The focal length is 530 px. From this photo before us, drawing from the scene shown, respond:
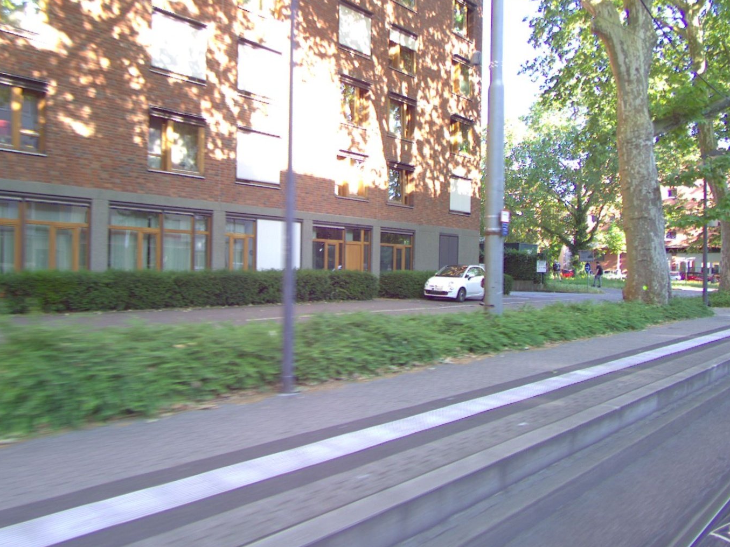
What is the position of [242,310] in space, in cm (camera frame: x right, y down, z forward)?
(-341, 100, 1458)

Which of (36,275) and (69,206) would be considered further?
(69,206)

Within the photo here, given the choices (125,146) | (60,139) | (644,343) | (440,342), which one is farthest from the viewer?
(125,146)

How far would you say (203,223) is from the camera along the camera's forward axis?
1796 cm

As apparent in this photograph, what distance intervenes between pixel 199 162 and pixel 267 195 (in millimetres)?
3022

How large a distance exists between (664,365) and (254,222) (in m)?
14.8

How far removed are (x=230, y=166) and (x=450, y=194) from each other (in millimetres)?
13357

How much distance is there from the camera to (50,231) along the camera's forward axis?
14033 mm

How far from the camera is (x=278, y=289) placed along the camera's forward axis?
17.6m

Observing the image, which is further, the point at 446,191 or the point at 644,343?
the point at 446,191

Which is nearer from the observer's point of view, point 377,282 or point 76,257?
point 76,257

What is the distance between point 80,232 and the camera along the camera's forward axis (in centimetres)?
1490

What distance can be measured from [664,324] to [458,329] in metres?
6.54

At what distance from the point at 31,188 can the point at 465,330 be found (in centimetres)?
1222

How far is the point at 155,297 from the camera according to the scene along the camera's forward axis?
14241 mm

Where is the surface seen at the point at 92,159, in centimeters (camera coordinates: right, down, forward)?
(-790, -321, 1469)

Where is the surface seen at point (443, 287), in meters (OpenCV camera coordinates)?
(3.01, 0.53, 21.62)

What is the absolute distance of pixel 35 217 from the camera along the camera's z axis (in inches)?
543

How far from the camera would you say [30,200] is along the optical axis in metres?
13.9

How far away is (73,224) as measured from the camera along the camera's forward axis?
47.5ft

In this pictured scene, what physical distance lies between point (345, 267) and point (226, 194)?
570cm

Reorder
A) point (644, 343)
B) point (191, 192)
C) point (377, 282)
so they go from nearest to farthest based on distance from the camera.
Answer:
point (644, 343) → point (191, 192) → point (377, 282)

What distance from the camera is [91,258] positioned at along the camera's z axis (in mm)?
14727
